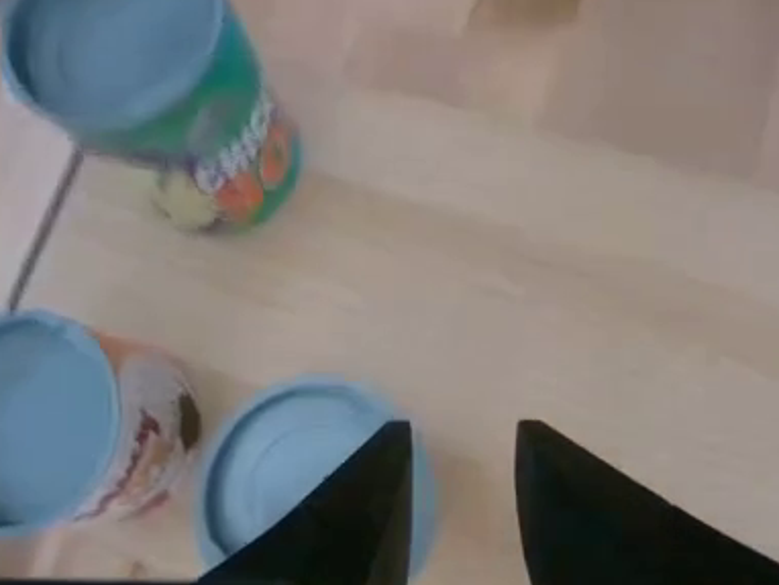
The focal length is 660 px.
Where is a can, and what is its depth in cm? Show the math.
Location: (133, 66)
Edge pixels: (104, 152), (225, 1)
Apparent size = sqrt((225 - 104)^2 + (152 - 1)^2) = 193 px
Real size ≈ 5.2 cm
Depth = focal length * real size / apparent size = 660 * 5.2 / 193 = 17.8 cm
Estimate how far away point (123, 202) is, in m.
0.256
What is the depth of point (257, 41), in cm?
31.6
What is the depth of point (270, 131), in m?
0.218
